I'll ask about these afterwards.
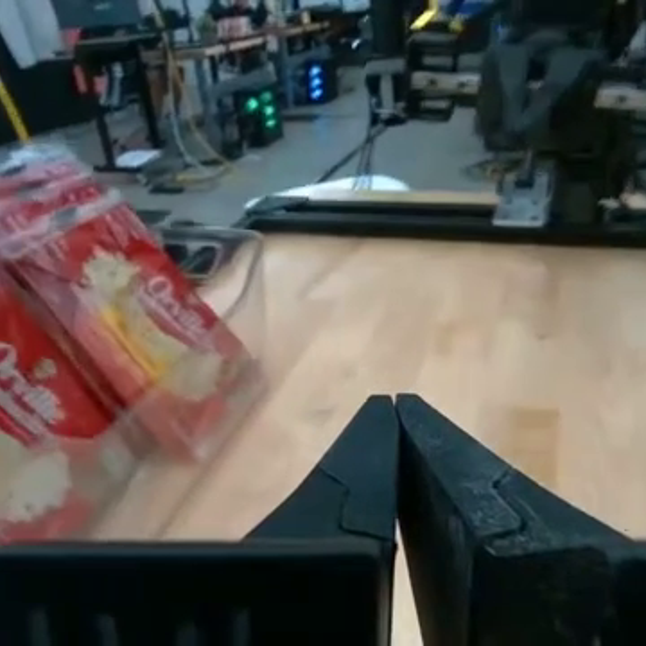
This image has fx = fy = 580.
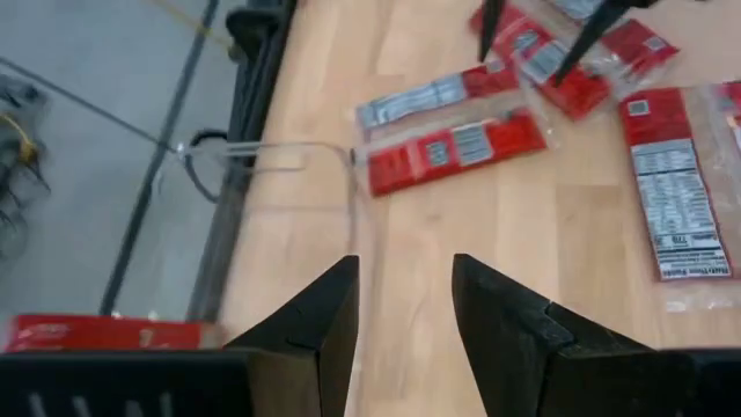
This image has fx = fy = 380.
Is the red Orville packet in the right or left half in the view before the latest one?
left

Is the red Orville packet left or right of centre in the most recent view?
right

